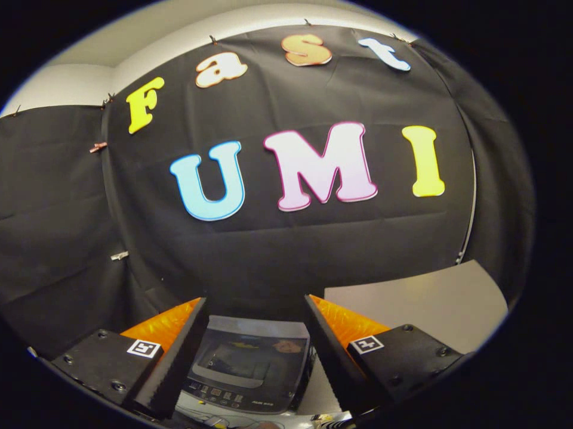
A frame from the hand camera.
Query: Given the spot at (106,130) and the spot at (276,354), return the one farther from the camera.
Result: The spot at (106,130)
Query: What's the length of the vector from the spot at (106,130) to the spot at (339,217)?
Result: 137 cm
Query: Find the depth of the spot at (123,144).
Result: 69 cm
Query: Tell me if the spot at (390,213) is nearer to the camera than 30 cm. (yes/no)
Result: No
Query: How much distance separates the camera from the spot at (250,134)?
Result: 62 cm
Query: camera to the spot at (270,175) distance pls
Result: 65 cm
